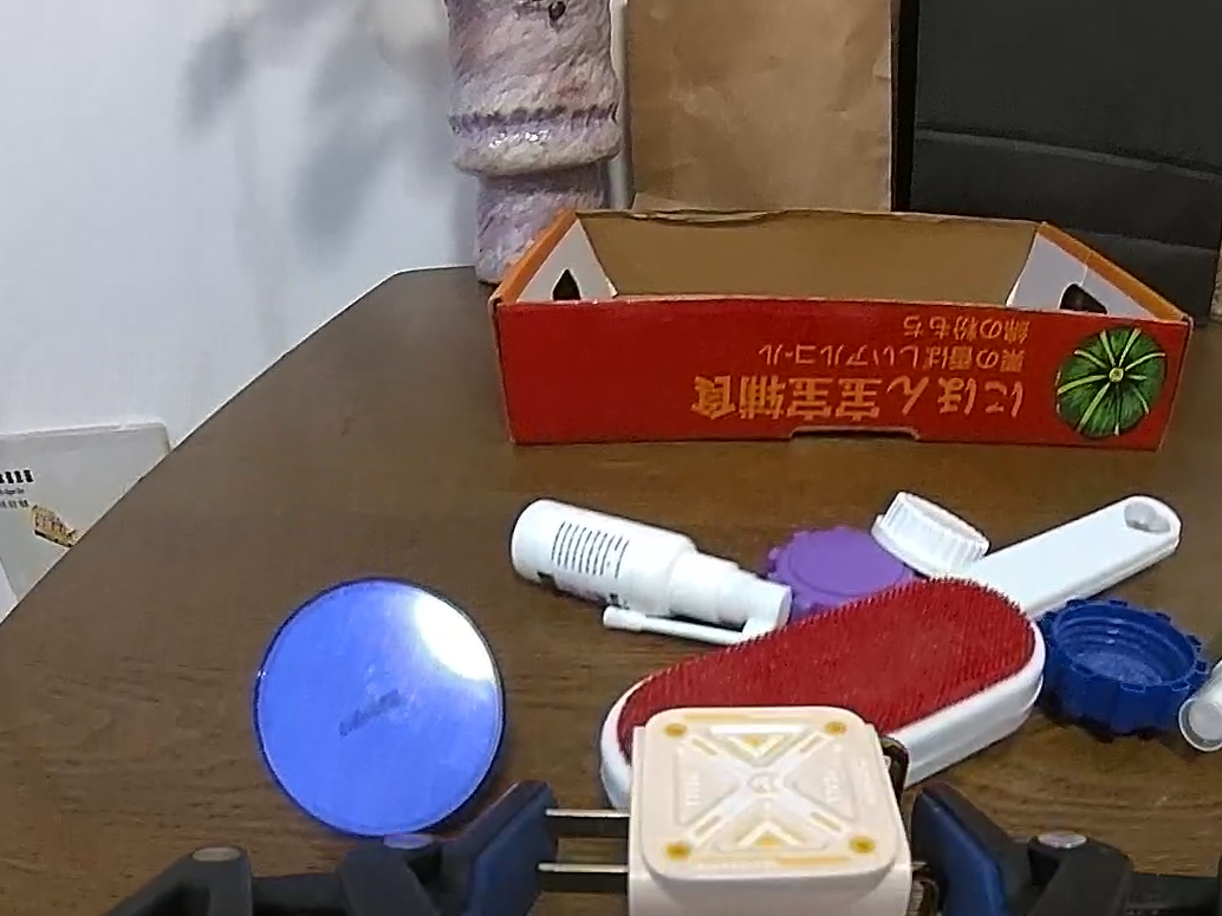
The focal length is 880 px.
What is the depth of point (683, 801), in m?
0.129
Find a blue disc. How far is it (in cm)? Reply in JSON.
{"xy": [378, 705], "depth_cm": 20.5}
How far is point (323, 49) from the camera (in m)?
0.620
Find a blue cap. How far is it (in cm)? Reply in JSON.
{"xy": [1120, 663], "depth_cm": 25.0}
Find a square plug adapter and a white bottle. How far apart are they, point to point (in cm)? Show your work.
Square plug adapter: at (765, 836), depth ≈ 12.3 cm
White bottle: at (624, 564), depth ≈ 28.0 cm
Offset across the image ≈ 5.8 cm
Depth offset = 28.0 − 12.3 = 15.7 cm
Straight-line distance = √(offset across the image² + depth offset²) = √(5.8² + 15.7²) = 16.7 cm
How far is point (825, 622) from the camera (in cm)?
24.2
